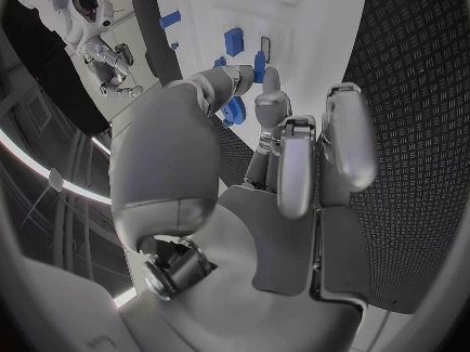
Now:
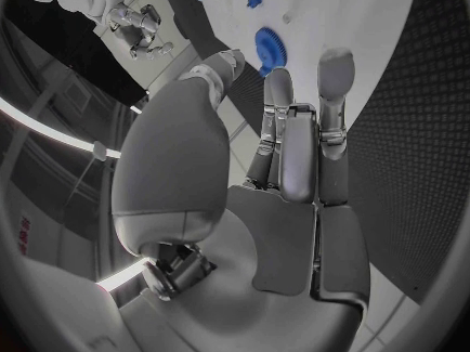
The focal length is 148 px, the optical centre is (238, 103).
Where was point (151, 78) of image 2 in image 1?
[115, 112]
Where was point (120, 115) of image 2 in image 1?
[79, 145]
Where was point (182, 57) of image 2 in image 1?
[149, 92]
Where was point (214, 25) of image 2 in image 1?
[184, 74]
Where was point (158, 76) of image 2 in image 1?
[123, 110]
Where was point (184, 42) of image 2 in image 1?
[153, 80]
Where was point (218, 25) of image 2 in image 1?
[187, 75]
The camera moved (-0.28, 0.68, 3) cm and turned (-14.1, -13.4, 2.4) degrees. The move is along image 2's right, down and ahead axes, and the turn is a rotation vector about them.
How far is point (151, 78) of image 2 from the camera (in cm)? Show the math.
Same point in image 1: (115, 112)
Lens distortion: too large to triangulate
Estimated depth ≈ 211.6 cm
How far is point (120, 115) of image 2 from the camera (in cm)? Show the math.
Same point in image 1: (79, 145)
Lens distortion: too large to triangulate
Estimated depth ≈ 307.2 cm
